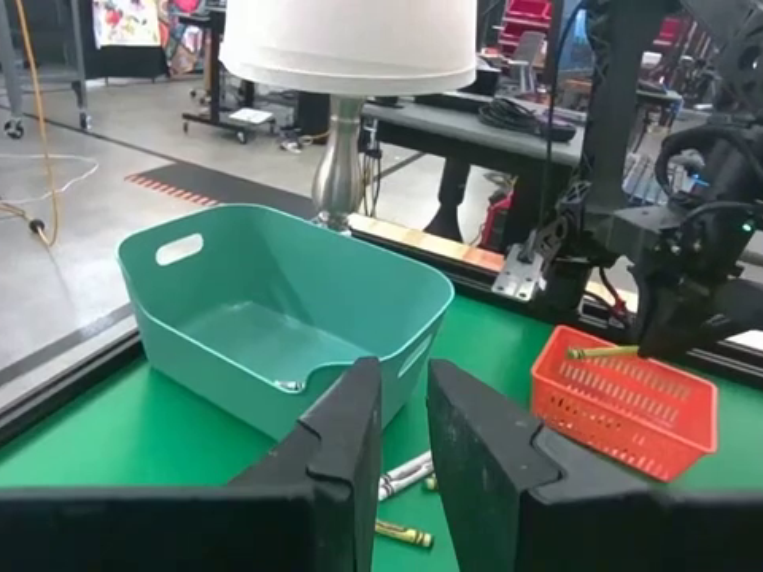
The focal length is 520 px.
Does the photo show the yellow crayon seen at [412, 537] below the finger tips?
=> Yes.
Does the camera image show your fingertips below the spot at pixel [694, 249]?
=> Yes.
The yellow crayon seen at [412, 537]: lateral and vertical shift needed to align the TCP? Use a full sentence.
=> To aim the arm at the yellow crayon seen at [412, 537], jog it 3 centimeters right and 23 centimeters down.
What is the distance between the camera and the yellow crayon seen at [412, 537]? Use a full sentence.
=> In this image, the depth of the yellow crayon seen at [412, 537] is roughly 36 centimeters.
